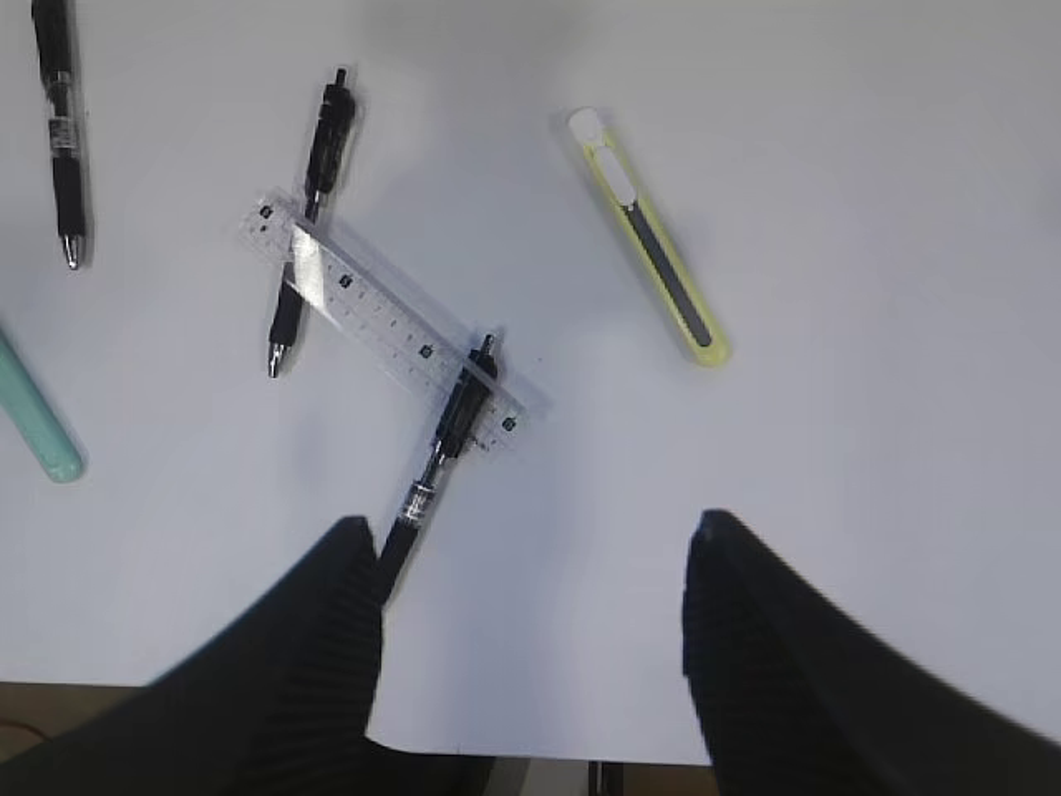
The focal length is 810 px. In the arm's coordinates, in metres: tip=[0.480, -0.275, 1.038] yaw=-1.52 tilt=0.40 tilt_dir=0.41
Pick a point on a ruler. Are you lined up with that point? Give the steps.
Ruler: pixel (348, 282)
Where the gripper would land: (595, 395)
Offset right in the picture ~ -0.112 m
Offset up in the picture ~ 0.051 m
Picture right, in the arm's axes = (cos(yaw), sin(yaw)) = (cos(-1.52), sin(-1.52)) = (0.051, -0.999)
Picture up, in the arm's axes = (-sin(yaw), cos(yaw)) = (0.999, 0.051)
Move = offset right * picture right + offset up * picture up = -0.112 * (0.051, -0.999) + 0.051 * (0.999, 0.051) = (0.045, 0.114) m
Goal = tip + move = (0.480, -0.275) + (0.045, 0.114) = (0.525, -0.161) m
Distance to move = sqrt(0.045**2 + 0.114**2) = 0.123 m
Lined up (within 0.02 m)? 0.123 >= 0.02, so no
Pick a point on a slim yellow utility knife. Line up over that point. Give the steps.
Slim yellow utility knife: pixel (632, 206)
Where the gripper would land: (595, 395)
Offset right in the picture ~ 0.016 m
Offset up in the picture ~ 0.083 m
Picture right, in the arm's axes = (cos(yaw), sin(yaw)) = (cos(-1.52), sin(-1.52)) = (0.051, -0.999)
Picture up, in the arm's axes = (-sin(yaw), cos(yaw)) = (0.999, 0.051)
Move = offset right * picture right + offset up * picture up = 0.016 * (0.051, -0.999) + 0.083 * (0.999, 0.051) = (0.084, -0.012) m
Goal = tip + move = (0.480, -0.275) + (0.084, -0.012) = (0.564, -0.287) m
Distance to move = sqrt(0.084**2 + (-0.012)**2) = 0.085 m
Lined up before moving (within 0.02 m)? 0.085 >= 0.02, so no
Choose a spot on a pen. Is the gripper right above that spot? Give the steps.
Pen: pixel (68, 148)
Where the gripper would land: (595, 395)
Offset right in the picture ~ -0.253 m
Offset up in the picture ~ 0.116 m
Picture right, in the arm's axes = (cos(yaw), sin(yaw)) = (cos(-1.52), sin(-1.52)) = (0.051, -0.999)
Picture up, in the arm's axes = (-sin(yaw), cos(yaw)) = (0.999, 0.051)
Move = offset right * picture right + offset up * picture up = -0.253 * (0.051, -0.999) + 0.116 * (0.999, 0.051) = (0.103, 0.259) m
Goal = tip + move = (0.480, -0.275) + (0.103, 0.259) = (0.583, -0.016) m
Distance to move = sqrt(0.103**2 + 0.259**2) = 0.279 m
Lined up (within 0.02 m)? 0.279 >= 0.02, so no
